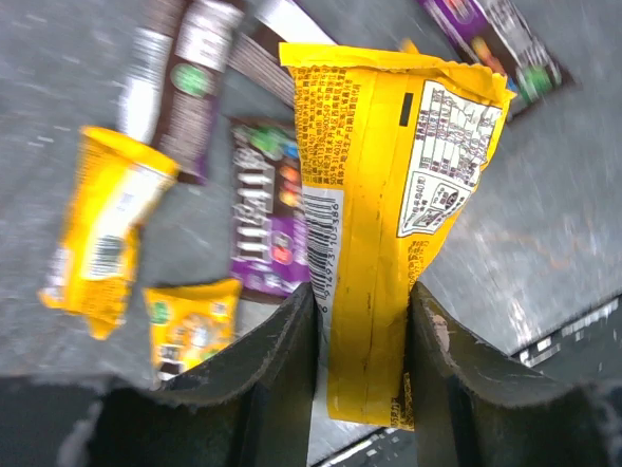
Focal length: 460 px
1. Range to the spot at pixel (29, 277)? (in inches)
It's 13.3 inches away.
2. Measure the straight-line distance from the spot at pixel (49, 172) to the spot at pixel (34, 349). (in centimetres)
roughly 12.4 centimetres
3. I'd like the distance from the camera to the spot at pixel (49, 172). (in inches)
It's roughly 13.0 inches from the lens.
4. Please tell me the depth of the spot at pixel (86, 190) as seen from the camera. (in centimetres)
The spot at pixel (86, 190) sits about 29.5 centimetres away.
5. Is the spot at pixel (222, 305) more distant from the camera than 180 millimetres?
yes
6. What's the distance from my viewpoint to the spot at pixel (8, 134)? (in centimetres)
I'd estimate 32.9 centimetres.
